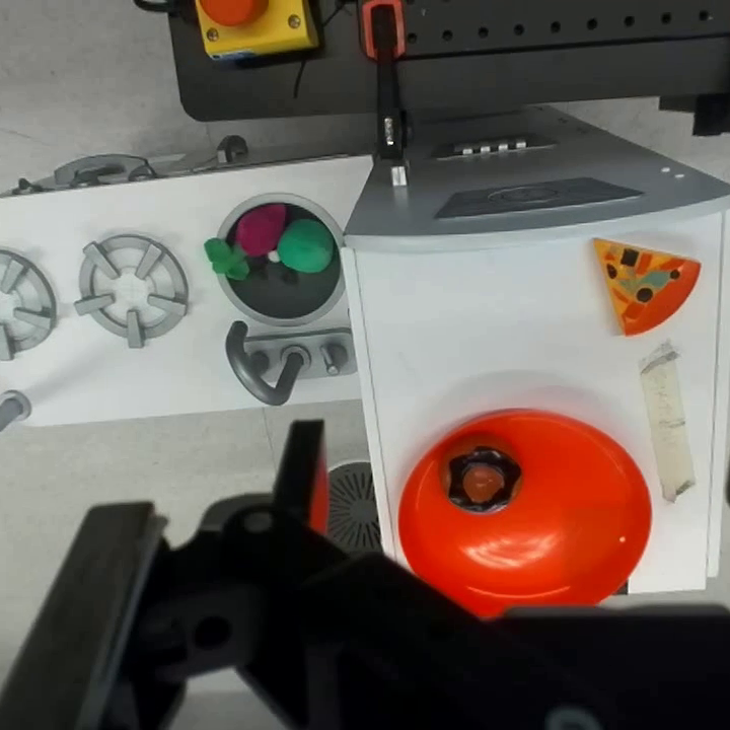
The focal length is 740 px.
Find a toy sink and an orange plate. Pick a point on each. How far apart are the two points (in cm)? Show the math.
Toy sink: pixel (282, 294), depth ≈ 93.3 cm
Orange plate: pixel (560, 526), depth ≈ 56.8 cm
Offset in the image plane ≈ 34.2 cm
Depth offset = 93.3 - 56.8 = 36.5 cm
Total distance = √(offset in the image plane² + depth offset²) = √(34.2² + 36.5²) = 50.0 cm
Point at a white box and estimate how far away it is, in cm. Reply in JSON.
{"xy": [481, 336], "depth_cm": 51.7}
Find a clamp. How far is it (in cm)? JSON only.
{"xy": [387, 91], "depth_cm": 53.8}
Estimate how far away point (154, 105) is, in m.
1.26
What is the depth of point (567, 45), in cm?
54.1
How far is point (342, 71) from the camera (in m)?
0.56
